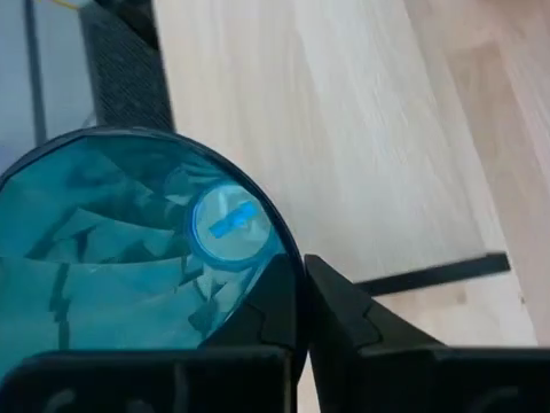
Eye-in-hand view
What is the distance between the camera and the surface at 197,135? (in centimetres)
30.0
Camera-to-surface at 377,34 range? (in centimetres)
26.8
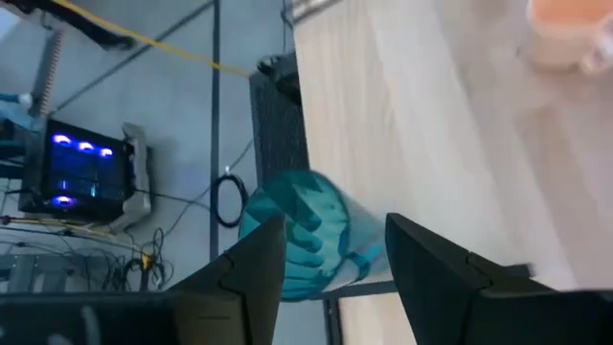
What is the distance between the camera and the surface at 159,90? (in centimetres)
268.3
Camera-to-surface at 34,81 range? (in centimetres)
377.3
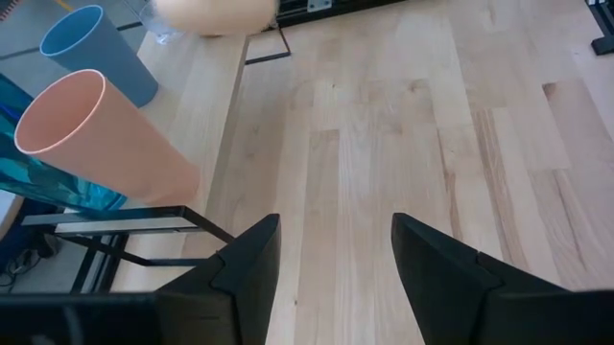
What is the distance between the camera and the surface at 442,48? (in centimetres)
50.6
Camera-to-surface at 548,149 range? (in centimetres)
37.9
